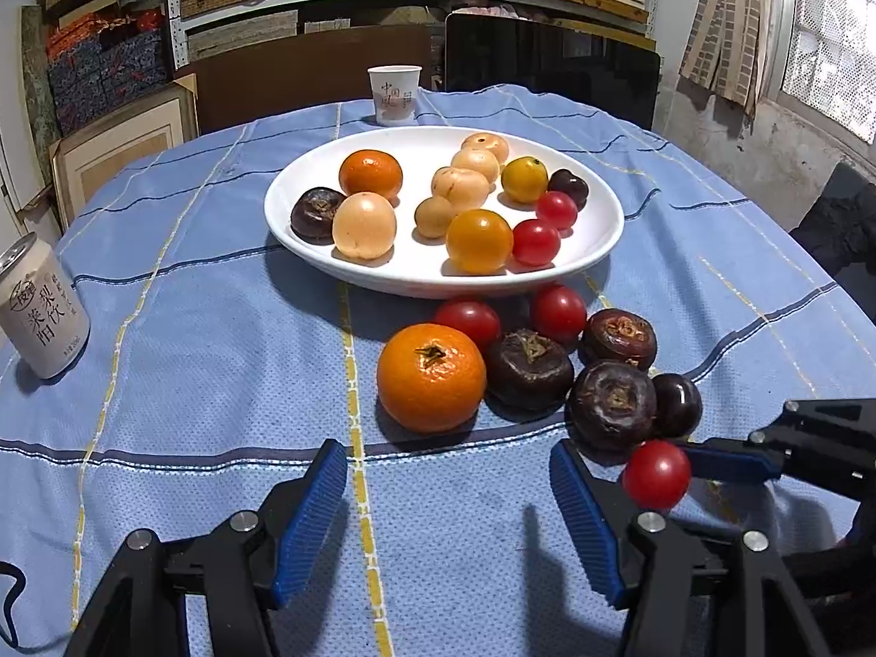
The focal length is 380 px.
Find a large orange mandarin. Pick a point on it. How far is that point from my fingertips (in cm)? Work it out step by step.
Where the fingertips would meet: at (446, 451), depth ≈ 13.1 cm
Large orange mandarin: at (429, 369), depth ≈ 14.0 cm
Forward = object depth - fingertip depth = 14.0 - 13.1 = 0.9 cm
Right of the fingertips ≈ -0.6 cm
Down from the fingertips ≈ -2.8 cm
Straight-line distance = √(forward² + right² + down²) = √(0.9² + (-0.6)² + (-2.8)²) = 3.0 cm
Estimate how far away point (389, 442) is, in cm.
15.8
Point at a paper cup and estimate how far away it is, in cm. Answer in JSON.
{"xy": [391, 82], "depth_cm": 40.3}
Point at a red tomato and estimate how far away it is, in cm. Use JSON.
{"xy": [657, 470], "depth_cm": 12.6}
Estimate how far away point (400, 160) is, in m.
0.325
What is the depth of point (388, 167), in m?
0.248
